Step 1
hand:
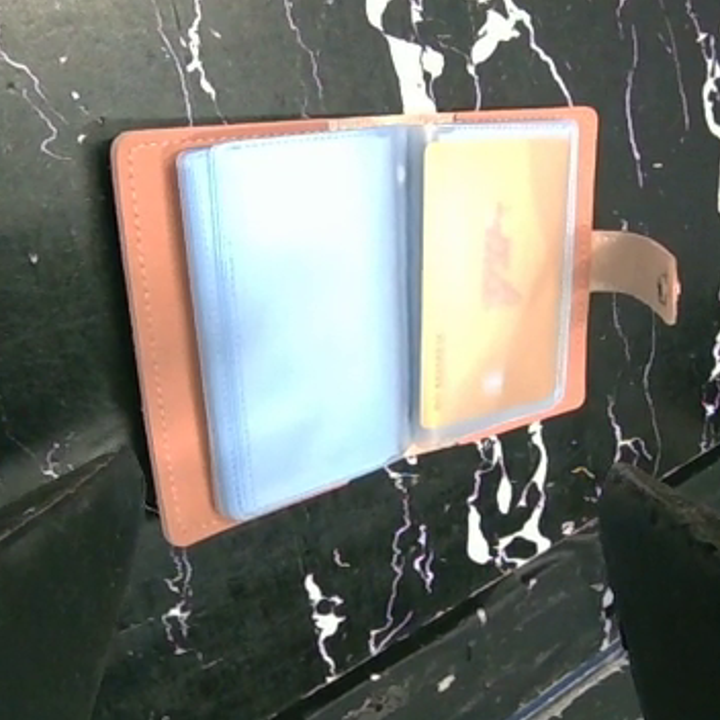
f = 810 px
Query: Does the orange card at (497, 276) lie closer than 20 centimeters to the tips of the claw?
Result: Yes
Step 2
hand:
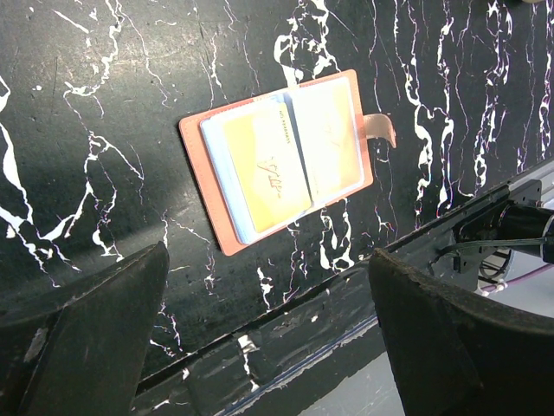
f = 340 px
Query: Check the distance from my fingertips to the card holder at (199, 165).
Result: 10.8 centimeters
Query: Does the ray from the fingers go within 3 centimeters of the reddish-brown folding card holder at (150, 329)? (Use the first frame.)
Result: No
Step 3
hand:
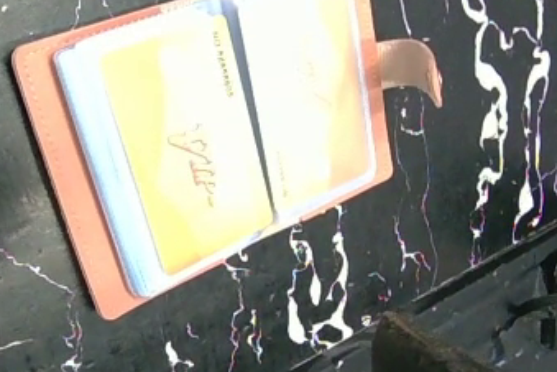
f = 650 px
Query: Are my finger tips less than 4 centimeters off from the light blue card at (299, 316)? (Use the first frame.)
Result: No
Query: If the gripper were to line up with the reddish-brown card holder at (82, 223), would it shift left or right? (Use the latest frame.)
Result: Left
